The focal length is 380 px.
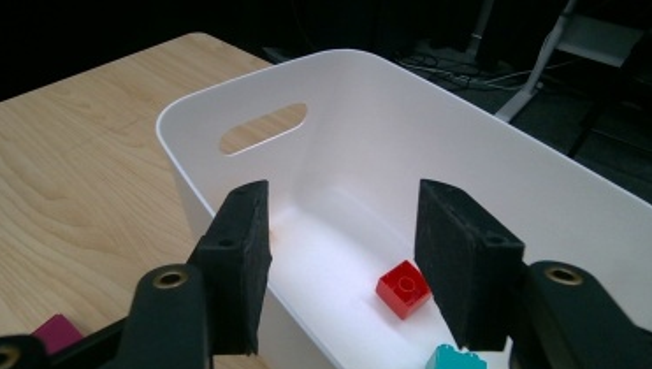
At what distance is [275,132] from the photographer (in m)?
0.46

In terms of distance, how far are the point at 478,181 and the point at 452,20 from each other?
6.528ft

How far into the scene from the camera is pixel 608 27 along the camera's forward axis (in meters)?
1.50

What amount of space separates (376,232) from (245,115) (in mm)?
161

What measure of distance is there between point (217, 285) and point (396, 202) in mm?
282

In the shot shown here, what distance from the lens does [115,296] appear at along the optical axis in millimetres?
294

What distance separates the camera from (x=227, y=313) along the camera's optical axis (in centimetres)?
7.2

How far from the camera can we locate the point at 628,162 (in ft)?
4.90

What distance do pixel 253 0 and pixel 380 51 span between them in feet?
1.91

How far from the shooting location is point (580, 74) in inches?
69.08

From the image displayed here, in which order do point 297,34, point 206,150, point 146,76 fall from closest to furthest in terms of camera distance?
point 206,150
point 146,76
point 297,34

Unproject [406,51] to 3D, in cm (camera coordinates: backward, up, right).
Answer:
(-196.4, 67.9, 41.2)

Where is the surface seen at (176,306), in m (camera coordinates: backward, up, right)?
(-0.058, -0.019, -0.023)

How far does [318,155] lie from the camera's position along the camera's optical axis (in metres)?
0.35

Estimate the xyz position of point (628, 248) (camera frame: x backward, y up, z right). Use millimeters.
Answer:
(-208, -34, 161)

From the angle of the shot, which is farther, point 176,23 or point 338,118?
point 176,23

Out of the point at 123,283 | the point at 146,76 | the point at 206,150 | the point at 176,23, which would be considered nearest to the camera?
the point at 206,150

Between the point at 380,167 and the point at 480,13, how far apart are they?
1952mm

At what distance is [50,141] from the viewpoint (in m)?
0.42

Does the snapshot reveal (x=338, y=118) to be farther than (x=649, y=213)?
Yes

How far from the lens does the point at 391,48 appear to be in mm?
1758

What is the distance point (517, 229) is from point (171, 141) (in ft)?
0.76

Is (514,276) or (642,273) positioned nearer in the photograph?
(514,276)
